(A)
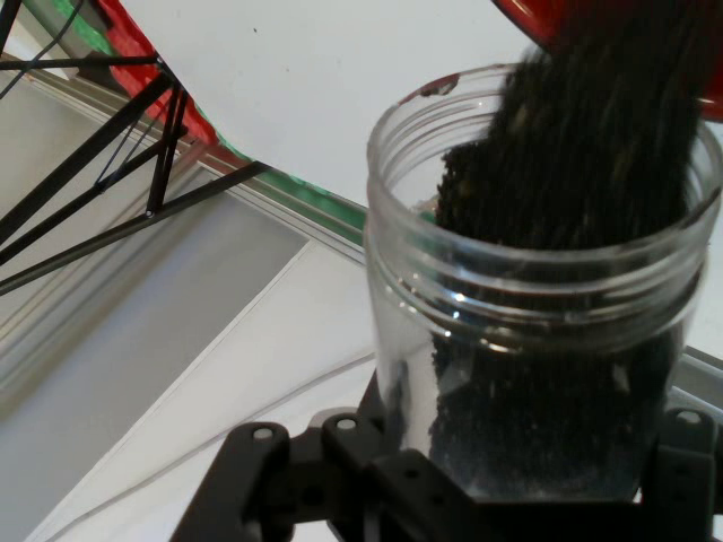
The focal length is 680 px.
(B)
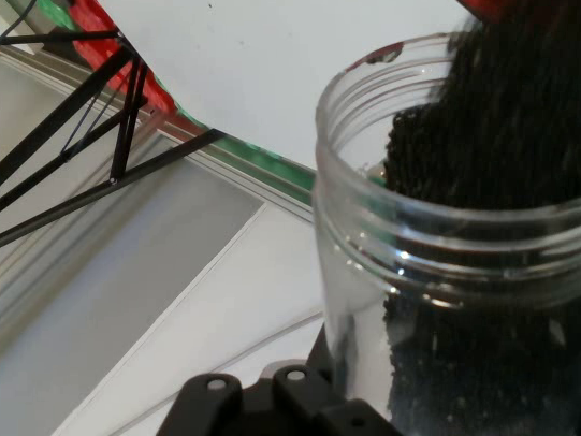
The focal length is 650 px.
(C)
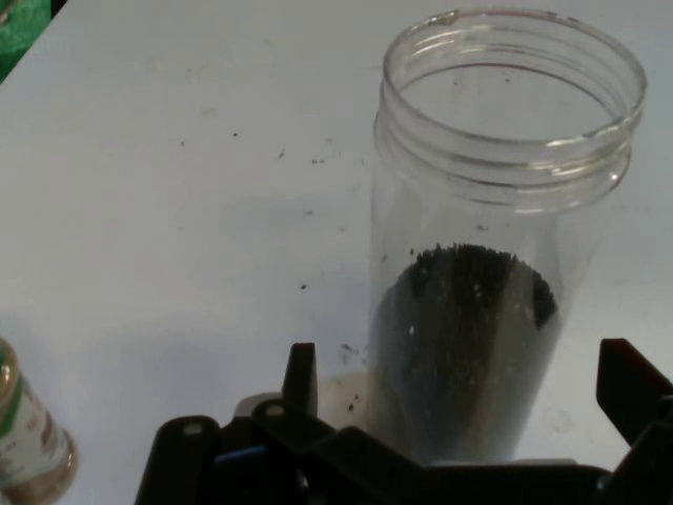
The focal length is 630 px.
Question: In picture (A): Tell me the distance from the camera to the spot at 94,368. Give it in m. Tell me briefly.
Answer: 1.017 m.

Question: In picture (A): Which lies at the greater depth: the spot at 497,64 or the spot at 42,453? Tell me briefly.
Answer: The spot at 42,453 is farther.

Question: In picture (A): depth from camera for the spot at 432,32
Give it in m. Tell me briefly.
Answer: It's 0.359 m away.

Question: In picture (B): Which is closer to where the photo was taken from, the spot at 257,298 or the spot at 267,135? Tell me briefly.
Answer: That's the spot at 267,135.

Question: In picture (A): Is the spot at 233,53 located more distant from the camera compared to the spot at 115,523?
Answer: no

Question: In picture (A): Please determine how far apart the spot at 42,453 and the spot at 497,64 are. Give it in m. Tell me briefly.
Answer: Looks like 0.876 m.

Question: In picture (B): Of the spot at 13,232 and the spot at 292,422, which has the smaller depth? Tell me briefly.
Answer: The spot at 292,422 is nearer the lens.

